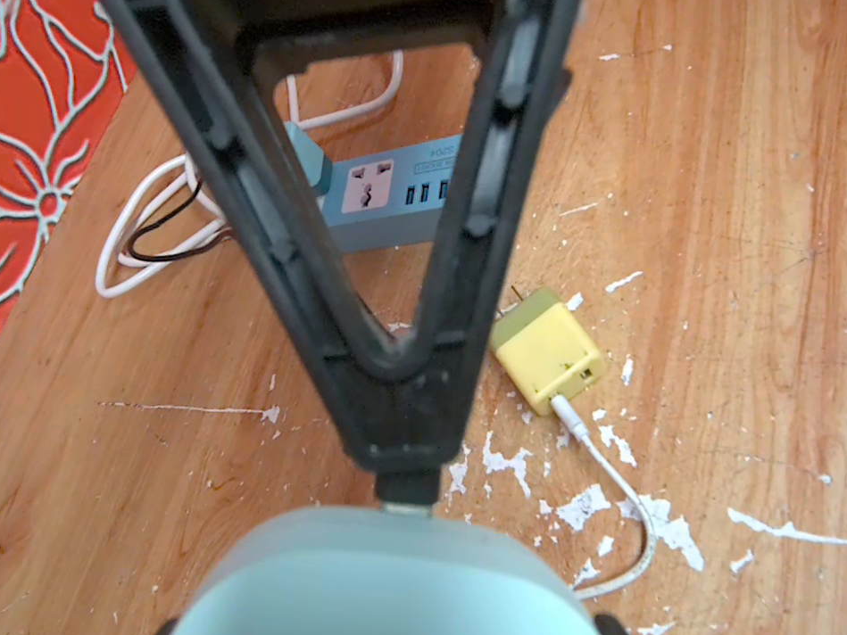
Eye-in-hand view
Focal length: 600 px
Determine whether the yellow adapter near column 548, row 354 is narrower than 10 cm. Reply YES or NO.
YES
Out of the small black plug near column 402, row 489 and the blue power strip near column 386, row 200, which is closer in?
That would be the small black plug.
What depth would a depth sensor at the camera report for the yellow adapter near column 548, row 354 in centimeters?
28.4 cm from the camera.
